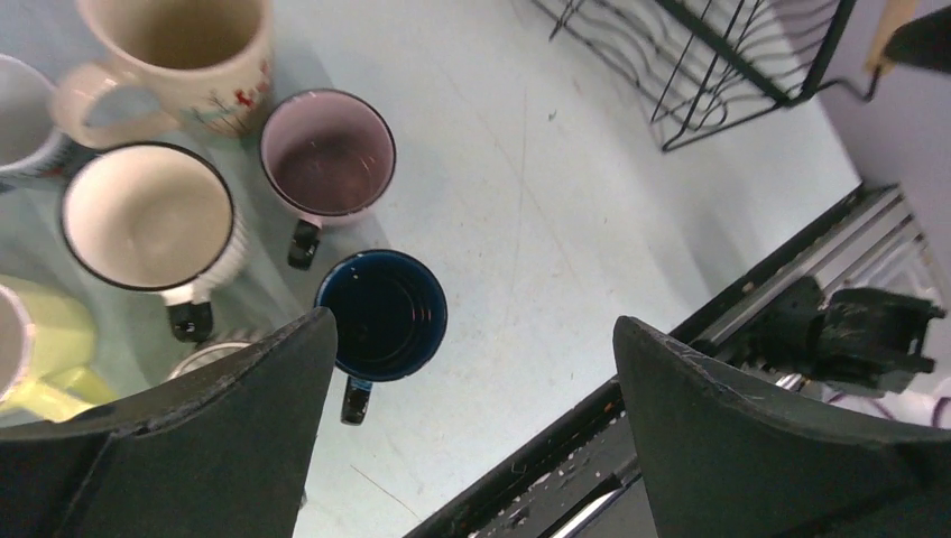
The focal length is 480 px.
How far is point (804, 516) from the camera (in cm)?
6.4
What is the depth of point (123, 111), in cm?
36.3
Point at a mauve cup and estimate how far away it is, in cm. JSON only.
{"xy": [328, 146], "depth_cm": 39.4}
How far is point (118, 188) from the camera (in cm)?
29.5
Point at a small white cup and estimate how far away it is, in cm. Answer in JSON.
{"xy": [28, 84], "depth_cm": 28.2}
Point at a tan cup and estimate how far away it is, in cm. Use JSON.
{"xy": [190, 47], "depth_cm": 31.2}
